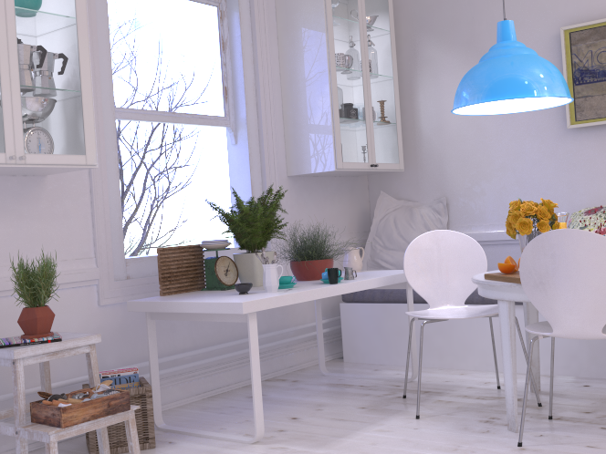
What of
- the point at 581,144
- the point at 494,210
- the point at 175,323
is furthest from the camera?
the point at 494,210

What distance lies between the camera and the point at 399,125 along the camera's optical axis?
18.4 ft

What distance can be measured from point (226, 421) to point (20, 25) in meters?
2.02

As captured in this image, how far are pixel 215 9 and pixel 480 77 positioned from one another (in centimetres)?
202

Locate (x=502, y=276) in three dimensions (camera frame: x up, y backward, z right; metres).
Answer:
(-0.21, -3.35, 0.83)

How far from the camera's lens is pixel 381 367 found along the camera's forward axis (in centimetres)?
500

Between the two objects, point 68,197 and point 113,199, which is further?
point 113,199

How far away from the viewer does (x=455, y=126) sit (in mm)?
5523

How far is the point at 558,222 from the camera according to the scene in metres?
3.56

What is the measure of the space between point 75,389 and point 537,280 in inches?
87.5

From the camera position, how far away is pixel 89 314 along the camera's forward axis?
398 cm

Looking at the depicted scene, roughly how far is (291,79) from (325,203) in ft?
2.95

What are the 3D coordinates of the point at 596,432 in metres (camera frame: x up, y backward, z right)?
(-0.83, -3.27, 1.19)

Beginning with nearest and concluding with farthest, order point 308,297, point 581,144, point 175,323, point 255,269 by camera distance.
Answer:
1. point 308,297
2. point 255,269
3. point 175,323
4. point 581,144

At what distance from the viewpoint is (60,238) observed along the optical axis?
387 centimetres

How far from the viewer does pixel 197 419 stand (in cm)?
399

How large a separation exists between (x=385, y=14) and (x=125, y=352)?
2.93 meters

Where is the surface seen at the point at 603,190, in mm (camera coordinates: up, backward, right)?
(221, -4929, 1841)

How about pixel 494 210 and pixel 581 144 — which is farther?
pixel 494 210

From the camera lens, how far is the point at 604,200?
493 centimetres

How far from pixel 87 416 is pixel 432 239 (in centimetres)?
198

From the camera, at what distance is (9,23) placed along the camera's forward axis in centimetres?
327

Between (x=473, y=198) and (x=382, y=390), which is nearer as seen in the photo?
(x=382, y=390)
